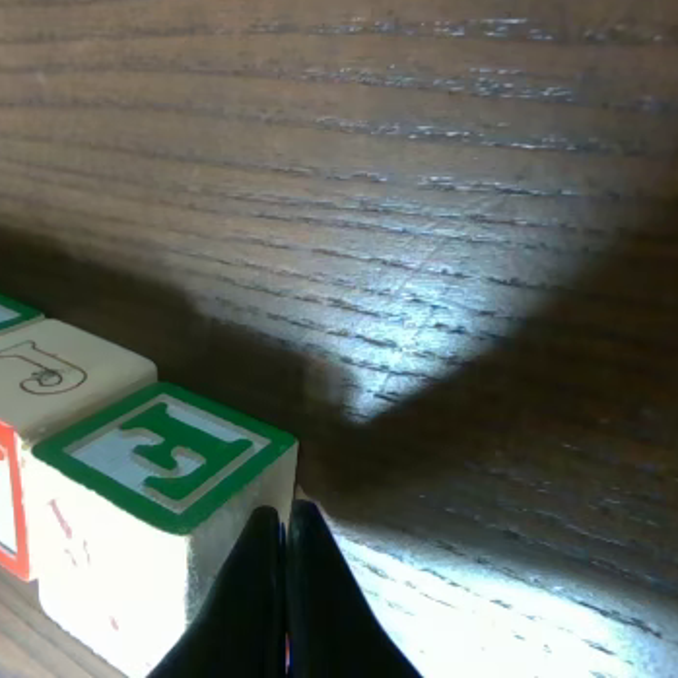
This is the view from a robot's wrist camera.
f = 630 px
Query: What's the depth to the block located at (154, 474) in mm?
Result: 88 mm
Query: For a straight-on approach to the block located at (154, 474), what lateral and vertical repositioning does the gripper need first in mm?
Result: left by 16 mm and up by 16 mm
